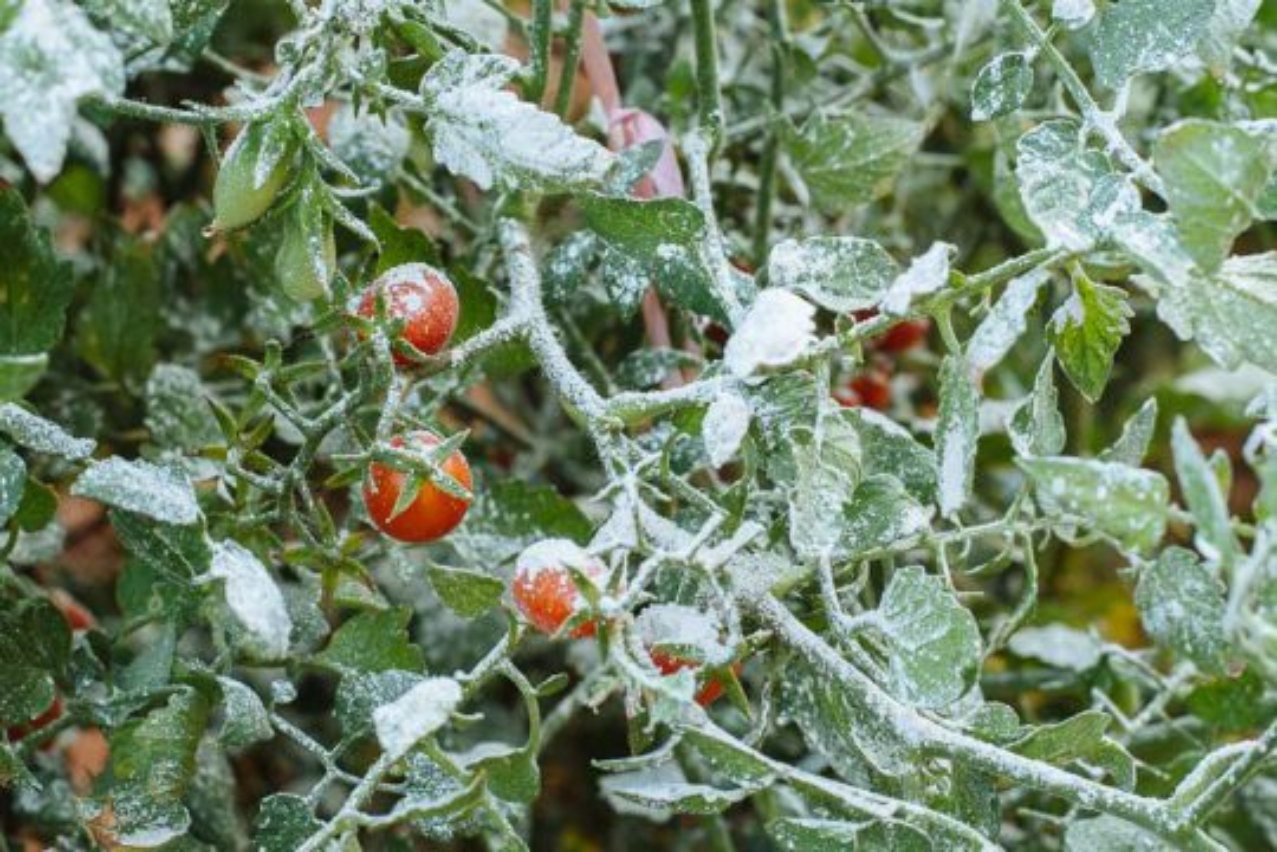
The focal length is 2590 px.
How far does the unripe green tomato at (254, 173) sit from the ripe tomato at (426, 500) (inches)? 3.8
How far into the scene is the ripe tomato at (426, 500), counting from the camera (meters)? 0.649
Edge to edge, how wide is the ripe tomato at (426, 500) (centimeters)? 2.6
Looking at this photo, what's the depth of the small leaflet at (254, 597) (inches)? 22.9
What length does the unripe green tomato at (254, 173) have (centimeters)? 2.8
